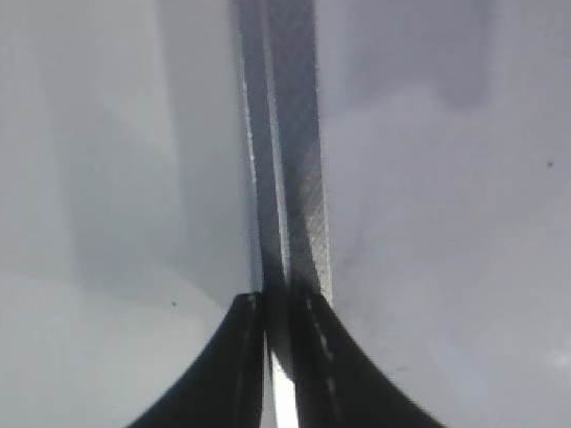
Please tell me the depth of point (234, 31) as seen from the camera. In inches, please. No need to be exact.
4in
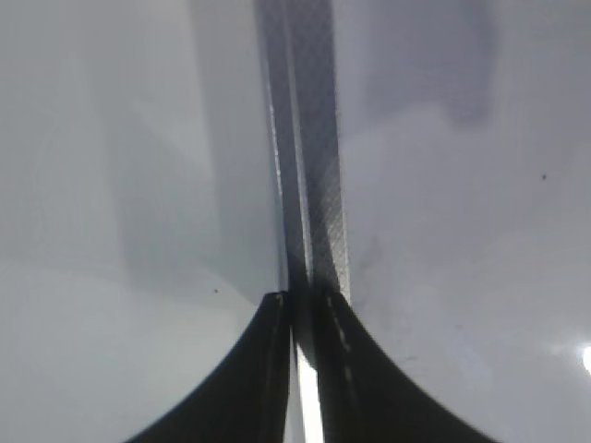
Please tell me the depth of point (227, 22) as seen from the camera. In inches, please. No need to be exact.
4in
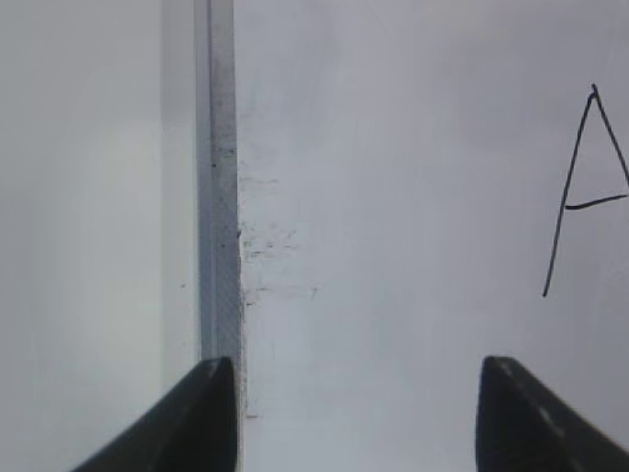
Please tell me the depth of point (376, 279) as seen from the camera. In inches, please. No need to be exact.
11in
